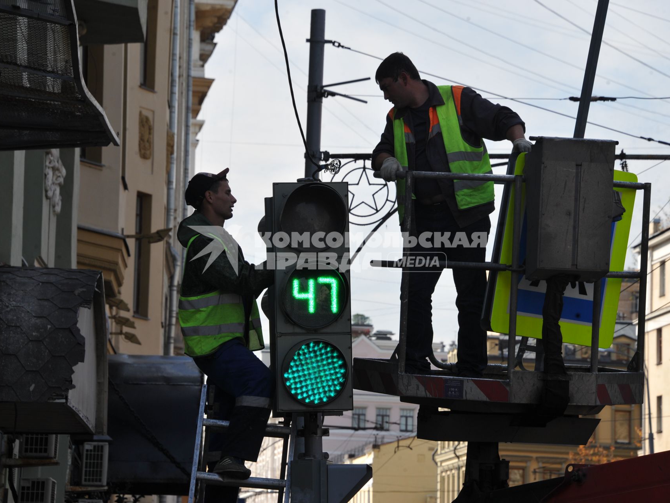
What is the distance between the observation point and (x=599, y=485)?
1125 centimetres

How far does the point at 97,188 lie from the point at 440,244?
22772 mm

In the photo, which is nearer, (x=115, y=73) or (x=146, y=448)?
(x=146, y=448)

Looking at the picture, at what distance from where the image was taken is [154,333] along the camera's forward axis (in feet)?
173

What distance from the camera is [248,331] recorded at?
42.6 feet

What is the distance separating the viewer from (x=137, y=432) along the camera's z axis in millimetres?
30475

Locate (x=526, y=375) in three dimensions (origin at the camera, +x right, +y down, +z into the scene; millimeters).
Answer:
(1092, 706, 13272)

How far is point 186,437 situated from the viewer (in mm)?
30008

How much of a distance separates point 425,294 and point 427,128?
113 cm

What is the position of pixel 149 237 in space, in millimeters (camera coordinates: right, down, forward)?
(-3442, -256, 43273)

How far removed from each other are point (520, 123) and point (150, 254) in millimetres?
38145

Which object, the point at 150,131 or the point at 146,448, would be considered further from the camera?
the point at 150,131

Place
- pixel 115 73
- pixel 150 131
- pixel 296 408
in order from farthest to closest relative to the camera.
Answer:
pixel 150 131 > pixel 115 73 > pixel 296 408

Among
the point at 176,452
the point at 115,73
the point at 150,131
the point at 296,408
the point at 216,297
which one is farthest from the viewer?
the point at 150,131

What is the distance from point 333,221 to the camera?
11.2m

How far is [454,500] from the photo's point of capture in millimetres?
13761

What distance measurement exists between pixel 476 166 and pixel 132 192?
33.1 metres

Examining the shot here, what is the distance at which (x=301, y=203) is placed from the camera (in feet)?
36.8

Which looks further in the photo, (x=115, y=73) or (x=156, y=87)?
(x=156, y=87)

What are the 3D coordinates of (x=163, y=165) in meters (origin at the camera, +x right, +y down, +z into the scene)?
(-3.73, -1.88, 50.71)

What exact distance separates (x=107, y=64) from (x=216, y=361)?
25.2 m

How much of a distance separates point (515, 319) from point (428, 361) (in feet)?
3.34

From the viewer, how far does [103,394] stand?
20794mm
